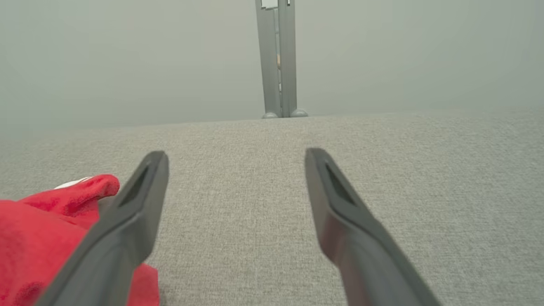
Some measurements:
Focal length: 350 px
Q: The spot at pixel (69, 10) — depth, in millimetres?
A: 688 millimeters.
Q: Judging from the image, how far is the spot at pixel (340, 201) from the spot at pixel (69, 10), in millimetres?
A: 823 millimeters.
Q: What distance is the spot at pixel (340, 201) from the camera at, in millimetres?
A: 89 millimeters.
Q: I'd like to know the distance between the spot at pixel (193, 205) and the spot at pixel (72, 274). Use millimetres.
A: 255 millimeters.
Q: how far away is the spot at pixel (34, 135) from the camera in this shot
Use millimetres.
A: 493 millimeters.
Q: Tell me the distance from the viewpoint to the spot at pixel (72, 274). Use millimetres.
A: 65 millimeters.
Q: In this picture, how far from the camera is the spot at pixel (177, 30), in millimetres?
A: 710 millimeters.
